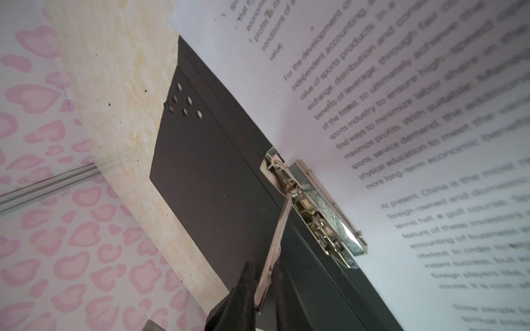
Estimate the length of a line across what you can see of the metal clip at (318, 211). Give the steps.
Real size ≈ 8.8 cm
Edges: (268, 150), (354, 256)
Size in pixels = √((354 − 268)² + (256 − 150)²) = 136 px
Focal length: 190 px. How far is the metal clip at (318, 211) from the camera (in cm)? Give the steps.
Depth = focal length × real size / size in pixels = 190 × 8.8 / 136 = 12.3 cm
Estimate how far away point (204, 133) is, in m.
0.173
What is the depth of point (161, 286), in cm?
58.2
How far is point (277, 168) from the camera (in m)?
0.129
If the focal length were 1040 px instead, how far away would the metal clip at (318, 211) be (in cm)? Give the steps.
Depth = focal length × real size / size in pixels = 1040 × 8.8 / 136 = 67.3 cm
